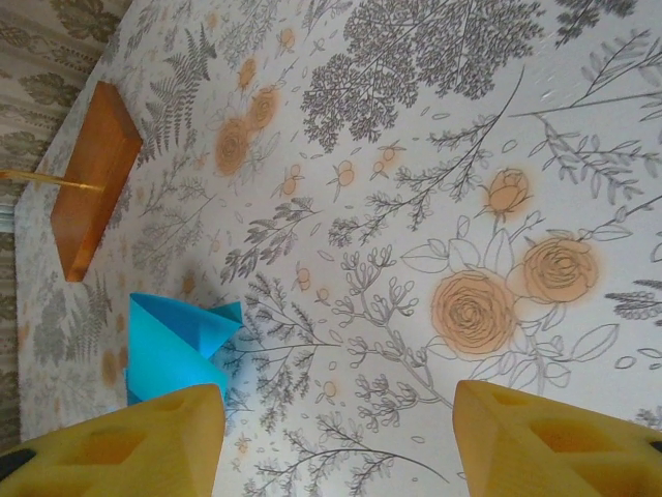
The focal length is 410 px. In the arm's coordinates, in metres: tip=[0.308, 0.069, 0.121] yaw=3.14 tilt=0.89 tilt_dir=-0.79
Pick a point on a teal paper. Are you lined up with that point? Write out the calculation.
Teal paper: pixel (176, 335)
Spot straight below the gripper: (503, 354)
Gap right in the image ~ -0.196 m
Gap up in the image ~ 0.005 m
Image right, in the arm's axes = (cos(yaw), sin(yaw)) = (cos(3.14), sin(3.14)) = (-1.000, 0.002)
Image up, in the arm's axes = (-sin(yaw), cos(yaw)) = (-0.002, -1.000)
Move = gap right * image right + gap up * image up = -0.196 * (-1.000, 0.002) + 0.005 * (-0.002, -1.000) = (0.196, -0.005) m
Target = tip + move = (0.308, 0.069) + (0.196, -0.005) = (0.504, 0.064) m
Distance to move = sqrt(0.196**2 + (-0.005)**2) = 0.196 m
Lined up (within 0.02 m)? 0.196 >= 0.02, so no
